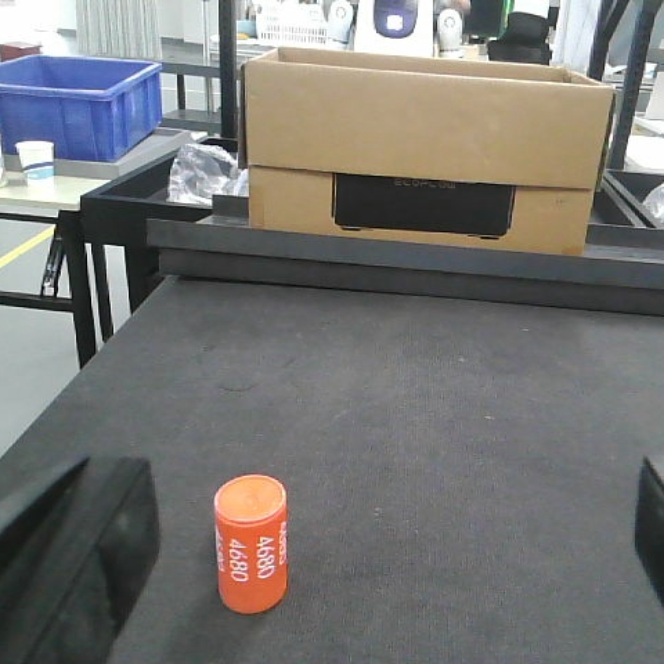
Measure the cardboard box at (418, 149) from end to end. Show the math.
True span ≈ 45.4 cm
Edges: (245, 137), (600, 163)
Span in pixels = √((600 − 245)² + (163 − 137)²) = 356 px
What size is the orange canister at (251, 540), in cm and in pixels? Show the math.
True span ≈ 8.9 cm
Edges: (251, 475), (251, 613)
Span in pixels = 613 − 475 = 138 px
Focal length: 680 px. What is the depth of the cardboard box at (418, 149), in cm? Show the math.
Distance = focal length × true span / span in pixels = 680 × 45.4 / 356 = 86.7 cm
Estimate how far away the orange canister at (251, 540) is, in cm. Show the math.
Distance = focal length × true span / span in pixels = 680 × 8.9 / 138 = 43.9 cm
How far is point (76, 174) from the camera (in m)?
1.463
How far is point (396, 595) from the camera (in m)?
0.480
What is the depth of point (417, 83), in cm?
84.1
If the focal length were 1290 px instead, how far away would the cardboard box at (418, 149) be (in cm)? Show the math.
Distance = focal length × true span / span in pixels = 1290 × 45.4 / 356 = 164.5 cm
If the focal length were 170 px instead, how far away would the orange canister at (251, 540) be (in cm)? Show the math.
Distance = focal length × true span / span in pixels = 170 × 8.9 / 138 = 11.0 cm
